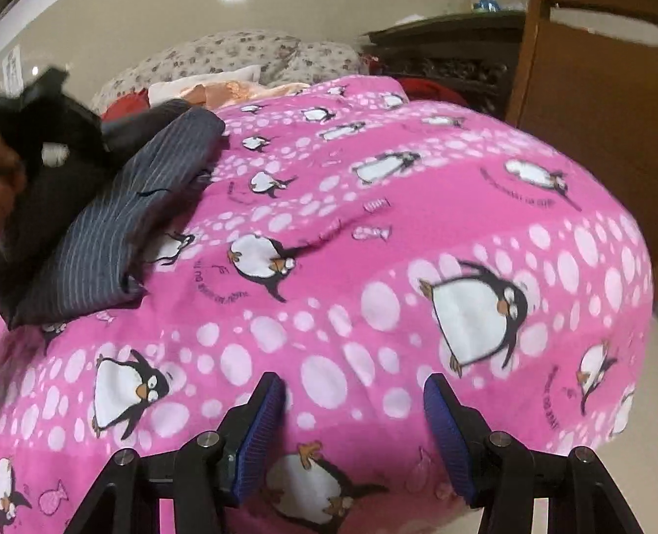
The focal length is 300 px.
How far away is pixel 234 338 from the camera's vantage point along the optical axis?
14.0 centimetres

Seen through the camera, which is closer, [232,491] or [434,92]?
[232,491]

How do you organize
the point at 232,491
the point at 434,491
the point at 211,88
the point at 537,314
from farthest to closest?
the point at 211,88
the point at 537,314
the point at 434,491
the point at 232,491

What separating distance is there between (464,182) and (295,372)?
14.5 centimetres

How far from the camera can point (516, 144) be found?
20.7 cm

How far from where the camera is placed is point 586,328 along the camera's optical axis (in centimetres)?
12.1

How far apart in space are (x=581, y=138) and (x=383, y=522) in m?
0.498

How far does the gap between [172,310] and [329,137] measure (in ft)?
0.834

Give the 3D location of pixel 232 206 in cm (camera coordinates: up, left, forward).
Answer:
(5.7, 8.8, 26.5)

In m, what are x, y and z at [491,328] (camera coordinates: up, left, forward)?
(-0.027, -0.074, 0.122)

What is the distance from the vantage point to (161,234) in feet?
0.806

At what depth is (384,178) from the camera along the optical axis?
20.0 centimetres

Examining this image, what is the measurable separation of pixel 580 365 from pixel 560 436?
1.74 inches

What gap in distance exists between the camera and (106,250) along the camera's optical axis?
0.188 m

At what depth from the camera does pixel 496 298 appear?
0.125 m

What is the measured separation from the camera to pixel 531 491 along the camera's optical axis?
43 mm

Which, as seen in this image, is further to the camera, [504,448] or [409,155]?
[409,155]

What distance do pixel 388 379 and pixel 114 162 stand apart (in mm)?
310

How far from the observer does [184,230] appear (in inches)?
9.78

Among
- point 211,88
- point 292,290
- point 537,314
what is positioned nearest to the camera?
point 537,314

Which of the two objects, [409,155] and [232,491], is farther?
[409,155]

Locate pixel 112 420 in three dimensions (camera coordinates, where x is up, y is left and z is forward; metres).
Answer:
(-0.068, 0.106, 0.104)

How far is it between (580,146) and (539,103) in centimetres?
9.7
